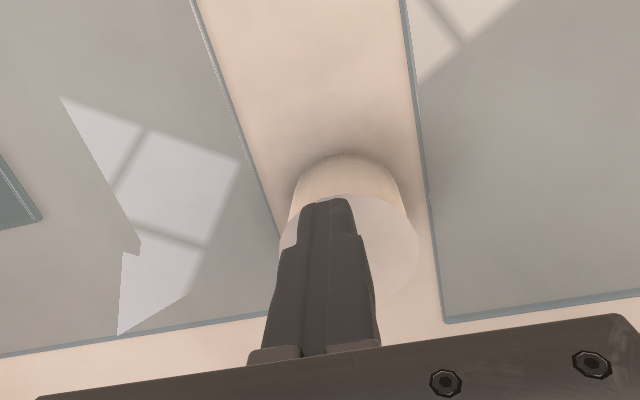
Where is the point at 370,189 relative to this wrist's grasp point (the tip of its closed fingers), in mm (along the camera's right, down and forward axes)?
(24, -15, 52)

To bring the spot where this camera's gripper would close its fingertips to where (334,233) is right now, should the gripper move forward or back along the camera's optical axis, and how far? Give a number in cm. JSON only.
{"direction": "back", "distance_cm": 2.9}

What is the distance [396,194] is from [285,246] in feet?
0.244

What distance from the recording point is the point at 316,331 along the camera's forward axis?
0.295ft

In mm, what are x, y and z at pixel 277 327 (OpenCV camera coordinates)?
(-11, 32, 93)

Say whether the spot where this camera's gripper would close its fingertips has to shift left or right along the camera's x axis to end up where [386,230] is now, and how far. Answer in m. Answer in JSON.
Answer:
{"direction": "right", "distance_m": 0.032}

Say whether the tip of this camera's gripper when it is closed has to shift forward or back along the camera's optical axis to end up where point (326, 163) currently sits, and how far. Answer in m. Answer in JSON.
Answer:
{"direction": "forward", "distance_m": 0.087}

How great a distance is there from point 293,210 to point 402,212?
63 millimetres

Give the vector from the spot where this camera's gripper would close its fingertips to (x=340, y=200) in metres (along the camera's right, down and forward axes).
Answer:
(0.004, -0.008, -0.009)

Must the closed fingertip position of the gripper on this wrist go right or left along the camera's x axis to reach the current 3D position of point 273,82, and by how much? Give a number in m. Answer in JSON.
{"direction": "left", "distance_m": 0.033}

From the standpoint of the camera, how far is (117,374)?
372 mm

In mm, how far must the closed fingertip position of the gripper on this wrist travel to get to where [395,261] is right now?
75

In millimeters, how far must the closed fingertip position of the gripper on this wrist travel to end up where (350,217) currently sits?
19

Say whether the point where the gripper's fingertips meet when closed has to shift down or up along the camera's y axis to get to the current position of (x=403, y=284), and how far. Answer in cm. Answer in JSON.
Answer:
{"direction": "down", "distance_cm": 4.1}

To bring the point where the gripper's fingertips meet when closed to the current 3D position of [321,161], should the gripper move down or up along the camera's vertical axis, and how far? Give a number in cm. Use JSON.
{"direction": "up", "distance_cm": 3.5}

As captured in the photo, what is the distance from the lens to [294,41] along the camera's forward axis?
22.1 cm

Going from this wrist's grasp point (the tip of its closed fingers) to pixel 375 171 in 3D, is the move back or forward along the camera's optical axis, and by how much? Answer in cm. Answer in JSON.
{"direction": "forward", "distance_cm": 8.0}

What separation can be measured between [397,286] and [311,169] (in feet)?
0.303

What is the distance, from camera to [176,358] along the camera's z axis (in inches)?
14.05

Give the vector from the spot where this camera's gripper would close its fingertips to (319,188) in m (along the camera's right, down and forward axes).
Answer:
(-0.004, -0.015, 0.059)
